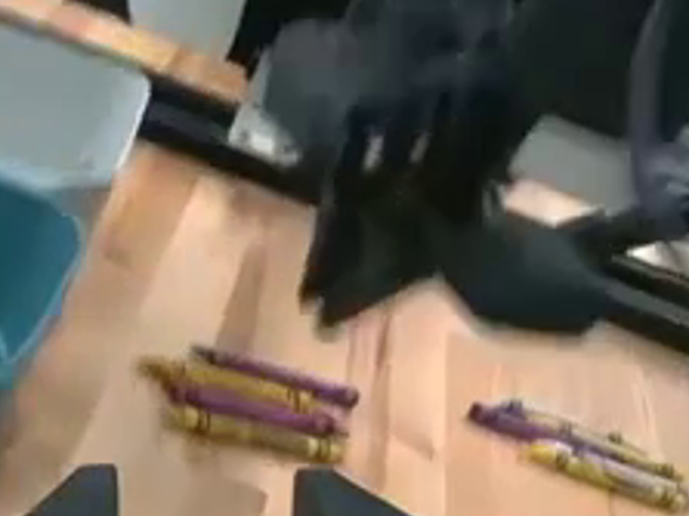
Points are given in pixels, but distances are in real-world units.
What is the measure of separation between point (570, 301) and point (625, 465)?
0.772ft

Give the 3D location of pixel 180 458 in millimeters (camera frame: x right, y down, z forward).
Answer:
(-75, 92, 450)

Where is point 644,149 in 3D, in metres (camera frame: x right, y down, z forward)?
(0.089, -0.032, 0.340)

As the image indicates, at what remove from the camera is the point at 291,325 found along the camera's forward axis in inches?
22.48

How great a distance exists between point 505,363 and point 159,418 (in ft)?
0.802

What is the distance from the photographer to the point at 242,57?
1.021m

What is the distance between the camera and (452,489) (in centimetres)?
51.4

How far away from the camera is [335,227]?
1.484 ft

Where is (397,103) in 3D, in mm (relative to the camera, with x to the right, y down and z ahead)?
(16, -53, 364)

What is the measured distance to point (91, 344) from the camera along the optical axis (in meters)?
0.488

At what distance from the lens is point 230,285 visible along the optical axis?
581mm

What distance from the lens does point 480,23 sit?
0.387 meters

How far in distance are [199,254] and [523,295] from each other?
0.875ft

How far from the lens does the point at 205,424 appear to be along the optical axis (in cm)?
47.1

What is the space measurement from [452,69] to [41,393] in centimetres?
22.7

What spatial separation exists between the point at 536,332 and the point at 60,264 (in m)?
0.194

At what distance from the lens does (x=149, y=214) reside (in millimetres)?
607
